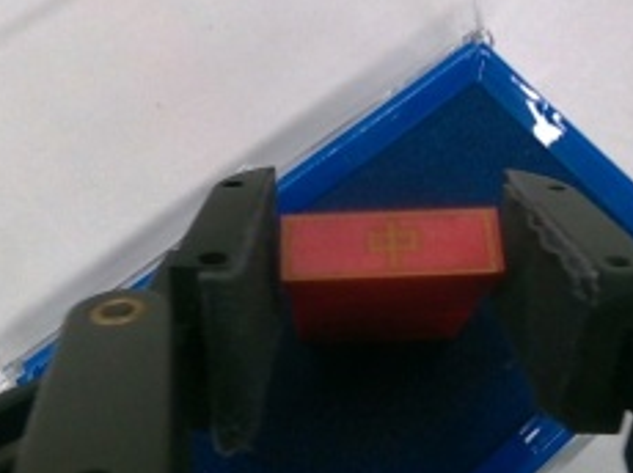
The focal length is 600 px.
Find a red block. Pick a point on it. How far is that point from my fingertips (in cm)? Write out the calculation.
Where the fingertips would meet: at (373, 249), depth ≈ 10.8 cm
Red block: at (389, 268), depth ≈ 9.5 cm
Ahead = object depth − fingertip depth = 9.5 − 10.8 = -1.3 cm
Right of the fingertips ≈ 0.2 cm
Down from the fingertips ≈ 0.3 cm
Distance = √(ahead² + right² + down²) = √((-1.3)² + 0.2² + 0.3²) = 1.3 cm
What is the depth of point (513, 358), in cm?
12.4
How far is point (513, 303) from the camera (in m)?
0.097
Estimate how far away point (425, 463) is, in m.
0.118
